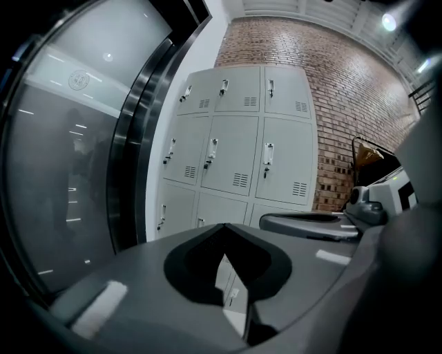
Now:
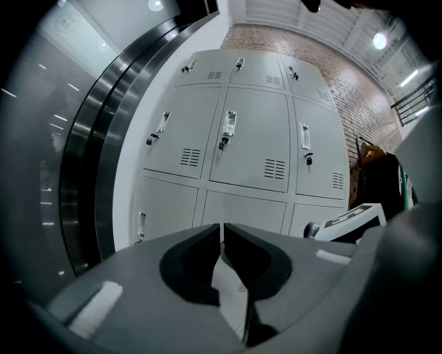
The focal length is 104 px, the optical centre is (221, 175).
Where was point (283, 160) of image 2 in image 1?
[247, 174]
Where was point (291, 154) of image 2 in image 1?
[254, 169]
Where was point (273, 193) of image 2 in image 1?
[239, 195]
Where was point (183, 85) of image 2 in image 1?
[182, 114]
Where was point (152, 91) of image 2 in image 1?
[161, 123]
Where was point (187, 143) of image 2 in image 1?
[187, 162]
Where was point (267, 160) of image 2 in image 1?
[235, 174]
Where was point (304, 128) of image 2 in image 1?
[269, 146]
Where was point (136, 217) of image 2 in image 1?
[160, 208]
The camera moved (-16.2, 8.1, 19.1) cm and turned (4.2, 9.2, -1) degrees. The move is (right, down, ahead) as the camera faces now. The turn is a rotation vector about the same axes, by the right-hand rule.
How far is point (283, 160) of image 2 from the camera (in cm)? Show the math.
In image 1: (247, 174)
Lens distortion: too large to triangulate
Depth ≈ 31.7 cm
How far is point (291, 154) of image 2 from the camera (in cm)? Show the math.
In image 1: (254, 169)
Lens distortion: too large to triangulate
Depth ≈ 31.6 cm
